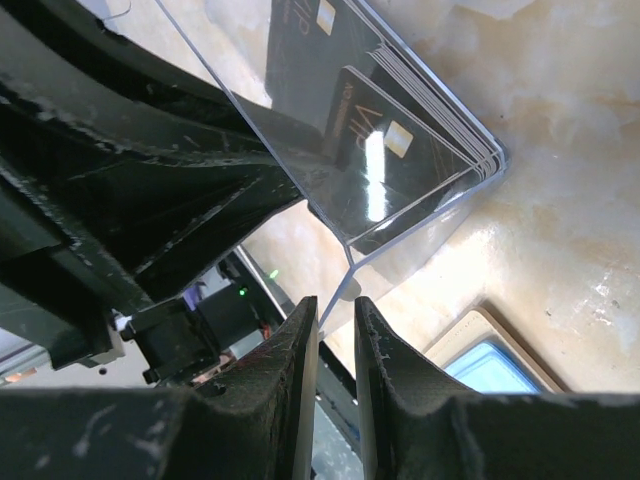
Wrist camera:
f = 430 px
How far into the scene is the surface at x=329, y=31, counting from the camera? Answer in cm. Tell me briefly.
The estimated depth of the surface at x=329, y=31 from the camera is 15.6 cm.
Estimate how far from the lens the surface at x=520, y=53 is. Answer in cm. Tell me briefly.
The surface at x=520, y=53 has a depth from the camera of 10.8 cm.
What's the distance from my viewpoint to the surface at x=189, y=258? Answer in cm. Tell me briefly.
The range from the camera to the surface at x=189, y=258 is 15.0 cm.
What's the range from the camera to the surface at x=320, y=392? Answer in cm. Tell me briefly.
From the lens, the surface at x=320, y=392 is about 46.6 cm away.
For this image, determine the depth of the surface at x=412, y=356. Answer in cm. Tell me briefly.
Relative to the camera, the surface at x=412, y=356 sits at a depth of 9.1 cm.
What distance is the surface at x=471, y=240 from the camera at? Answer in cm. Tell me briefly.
Measured from the camera, the surface at x=471, y=240 is 15.8 cm away.
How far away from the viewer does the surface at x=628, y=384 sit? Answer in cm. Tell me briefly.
The surface at x=628, y=384 is at a depth of 12.6 cm.
